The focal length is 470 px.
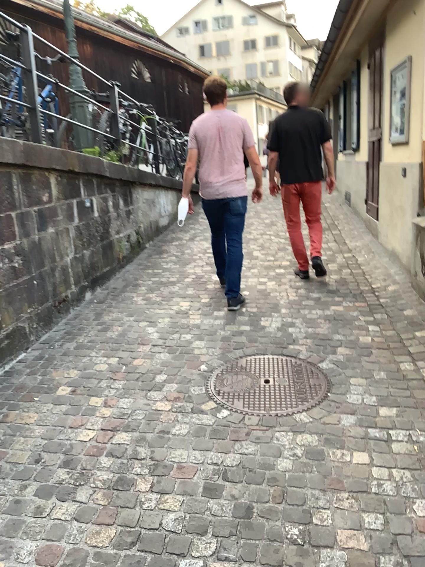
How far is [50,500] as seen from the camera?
2.00 meters

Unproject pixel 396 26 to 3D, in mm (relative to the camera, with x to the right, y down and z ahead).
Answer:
(1750, -2441, 4523)

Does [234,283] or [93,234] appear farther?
[93,234]

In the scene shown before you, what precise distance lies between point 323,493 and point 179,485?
0.61 meters

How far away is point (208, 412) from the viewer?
2.57 meters

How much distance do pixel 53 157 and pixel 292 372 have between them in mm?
2502

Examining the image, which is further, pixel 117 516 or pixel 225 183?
pixel 225 183

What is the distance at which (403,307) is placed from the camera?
149 inches

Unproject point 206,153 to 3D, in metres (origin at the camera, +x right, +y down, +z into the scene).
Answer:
(-0.06, -1.04, 3.80)

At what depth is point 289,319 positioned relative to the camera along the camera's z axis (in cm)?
374

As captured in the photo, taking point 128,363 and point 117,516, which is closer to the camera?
point 117,516

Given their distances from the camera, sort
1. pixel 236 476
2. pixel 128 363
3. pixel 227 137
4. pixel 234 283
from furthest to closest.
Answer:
pixel 234 283, pixel 227 137, pixel 128 363, pixel 236 476

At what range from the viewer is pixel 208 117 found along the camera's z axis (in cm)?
383

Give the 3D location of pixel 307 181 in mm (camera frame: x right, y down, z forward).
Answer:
(886, -941, 4441)

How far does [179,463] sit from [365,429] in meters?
0.93

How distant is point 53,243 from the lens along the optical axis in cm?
386

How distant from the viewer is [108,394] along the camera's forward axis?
281cm

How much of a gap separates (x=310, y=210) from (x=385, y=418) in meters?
2.47

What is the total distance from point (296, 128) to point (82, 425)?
3124 millimetres

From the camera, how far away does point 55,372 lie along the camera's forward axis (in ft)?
10.2

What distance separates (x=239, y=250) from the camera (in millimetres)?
4105

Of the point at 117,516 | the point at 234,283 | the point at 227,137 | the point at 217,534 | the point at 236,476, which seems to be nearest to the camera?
the point at 217,534

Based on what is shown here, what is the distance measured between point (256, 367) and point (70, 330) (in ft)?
5.28
